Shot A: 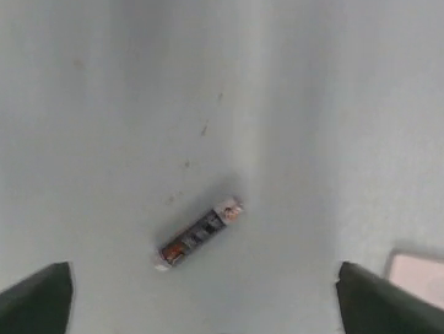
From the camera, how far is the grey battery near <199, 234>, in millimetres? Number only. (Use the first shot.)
194
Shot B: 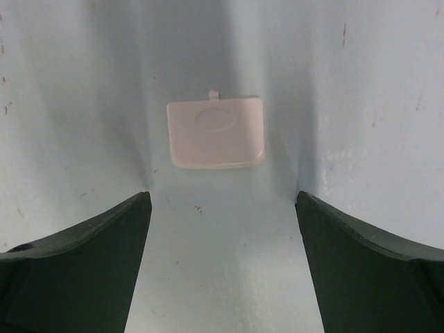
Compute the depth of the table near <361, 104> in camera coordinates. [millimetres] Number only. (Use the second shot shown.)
135
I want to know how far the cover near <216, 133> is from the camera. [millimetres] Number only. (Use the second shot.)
144
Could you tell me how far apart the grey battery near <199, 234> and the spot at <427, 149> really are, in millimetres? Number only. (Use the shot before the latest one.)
95
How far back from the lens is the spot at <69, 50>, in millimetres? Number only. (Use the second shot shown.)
137
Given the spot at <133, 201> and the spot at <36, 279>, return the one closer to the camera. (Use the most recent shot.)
spot at <36, 279>
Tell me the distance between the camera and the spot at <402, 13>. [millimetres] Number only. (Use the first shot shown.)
186
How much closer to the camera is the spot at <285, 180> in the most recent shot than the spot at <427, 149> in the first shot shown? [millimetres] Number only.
39
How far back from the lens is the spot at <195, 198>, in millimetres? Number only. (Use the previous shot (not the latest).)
196
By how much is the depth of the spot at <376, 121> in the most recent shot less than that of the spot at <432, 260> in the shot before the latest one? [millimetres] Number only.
54
